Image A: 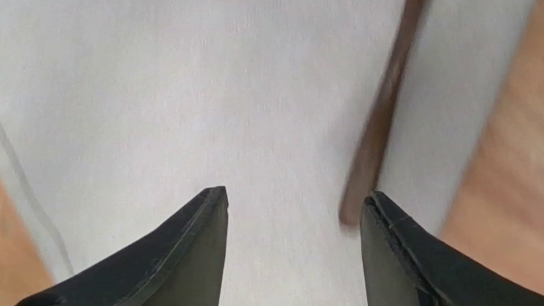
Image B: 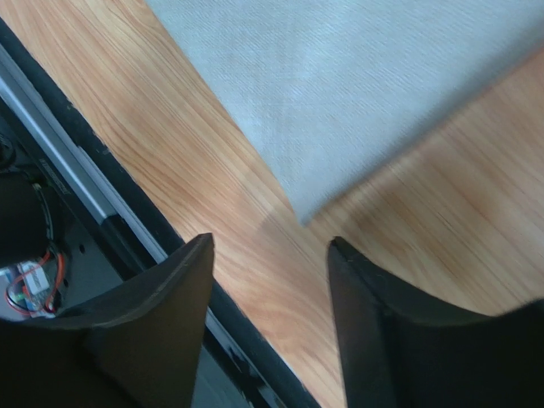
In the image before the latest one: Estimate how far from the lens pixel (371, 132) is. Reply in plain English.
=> Maybe 20.2 centimeters.
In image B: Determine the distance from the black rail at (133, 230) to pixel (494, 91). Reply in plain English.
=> approx 20.6 centimeters
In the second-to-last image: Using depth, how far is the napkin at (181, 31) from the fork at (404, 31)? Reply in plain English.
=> Roughly 8.9 centimeters in a straight line.
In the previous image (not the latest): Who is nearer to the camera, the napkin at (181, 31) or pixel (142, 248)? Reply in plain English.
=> Going with pixel (142, 248).
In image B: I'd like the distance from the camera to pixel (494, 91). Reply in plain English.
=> The depth is 11.5 centimeters.
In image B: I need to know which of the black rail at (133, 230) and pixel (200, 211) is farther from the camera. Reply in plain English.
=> The black rail at (133, 230) is further.
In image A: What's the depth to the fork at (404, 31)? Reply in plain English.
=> 18.8 centimeters or so.
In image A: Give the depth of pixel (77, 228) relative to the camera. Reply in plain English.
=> Somewhere near 26.2 centimeters.
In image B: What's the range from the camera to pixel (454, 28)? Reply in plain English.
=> Close to 11.6 centimeters.
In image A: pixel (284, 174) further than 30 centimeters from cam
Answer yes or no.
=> no
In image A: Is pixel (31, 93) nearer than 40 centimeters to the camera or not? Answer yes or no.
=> yes
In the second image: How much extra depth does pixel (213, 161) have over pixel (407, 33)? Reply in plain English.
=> Close to 5.7 centimeters.
